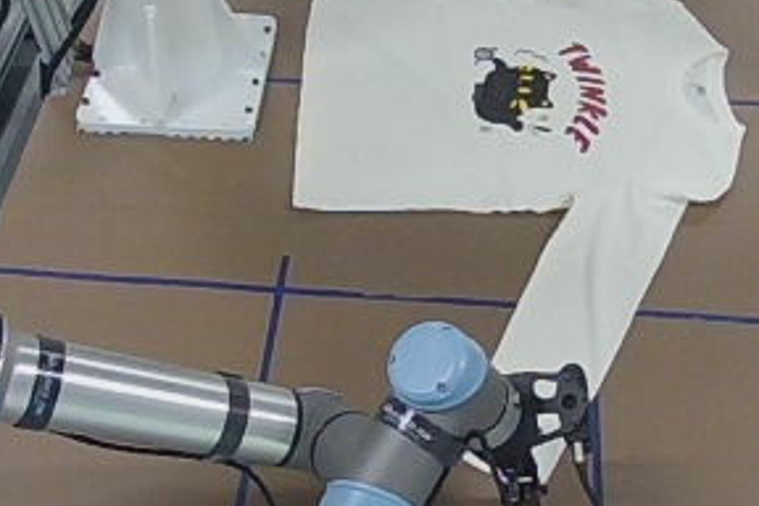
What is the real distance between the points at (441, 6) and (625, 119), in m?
0.376
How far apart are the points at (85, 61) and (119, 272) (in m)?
0.395
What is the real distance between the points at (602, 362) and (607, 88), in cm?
49.1
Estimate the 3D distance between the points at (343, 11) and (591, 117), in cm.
44.4
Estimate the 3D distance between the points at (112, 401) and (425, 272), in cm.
55.4
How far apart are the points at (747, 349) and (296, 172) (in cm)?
65.0
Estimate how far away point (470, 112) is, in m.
1.444
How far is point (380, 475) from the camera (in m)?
0.808
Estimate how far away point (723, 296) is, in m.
1.256
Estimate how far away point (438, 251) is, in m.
1.293
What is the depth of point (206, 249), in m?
1.294
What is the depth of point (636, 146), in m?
1.402
